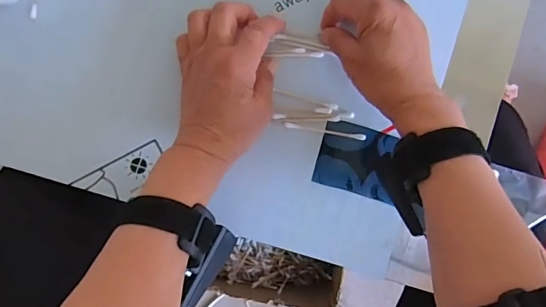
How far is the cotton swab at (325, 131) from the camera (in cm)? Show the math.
Edges: (285, 122), (366, 136)
Actual size: about 7.4 cm
Size in pixels = sqrt((366 - 285)^2 + (136 - 122)^2) = 82 px
Focal length: about 440 px
Depth = focal length * actual size / size in pixels = 440 * 7.4 / 82 = 39.7 cm
